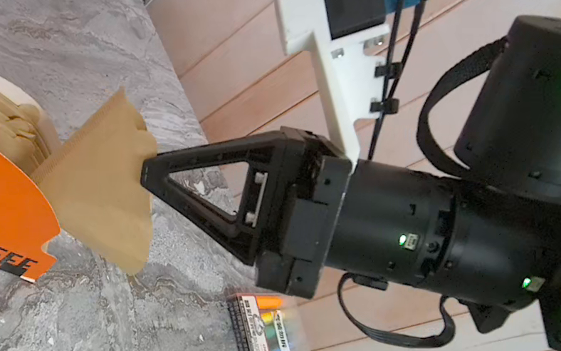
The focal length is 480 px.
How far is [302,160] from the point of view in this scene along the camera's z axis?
0.26 meters

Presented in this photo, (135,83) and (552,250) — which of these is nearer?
(552,250)

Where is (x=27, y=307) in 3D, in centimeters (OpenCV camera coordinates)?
(-20.2, 9.9, 34.3)

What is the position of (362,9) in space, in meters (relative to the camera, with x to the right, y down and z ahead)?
(0.032, -0.069, 0.256)

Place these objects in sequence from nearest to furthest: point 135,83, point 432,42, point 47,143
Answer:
point 47,143, point 135,83, point 432,42

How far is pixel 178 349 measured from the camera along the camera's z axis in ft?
1.57

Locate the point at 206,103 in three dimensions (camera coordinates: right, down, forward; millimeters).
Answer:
(-120, -102, 763)

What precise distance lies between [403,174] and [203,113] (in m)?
0.53

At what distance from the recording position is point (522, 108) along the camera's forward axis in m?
0.25

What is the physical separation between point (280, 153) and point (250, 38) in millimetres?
498

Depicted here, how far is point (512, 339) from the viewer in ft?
2.27

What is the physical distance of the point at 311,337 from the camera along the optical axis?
77.4 centimetres

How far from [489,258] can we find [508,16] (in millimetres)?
436

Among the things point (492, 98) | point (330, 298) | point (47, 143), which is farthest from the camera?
point (330, 298)

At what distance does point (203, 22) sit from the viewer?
2.425 ft

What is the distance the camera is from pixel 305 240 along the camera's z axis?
9.35 inches

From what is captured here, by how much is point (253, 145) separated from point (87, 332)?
243 mm

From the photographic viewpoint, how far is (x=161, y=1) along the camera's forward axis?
751 millimetres

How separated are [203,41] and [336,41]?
525mm

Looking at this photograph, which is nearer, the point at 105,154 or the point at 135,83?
the point at 105,154

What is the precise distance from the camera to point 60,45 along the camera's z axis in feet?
1.66

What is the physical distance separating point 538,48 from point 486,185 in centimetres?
5.8
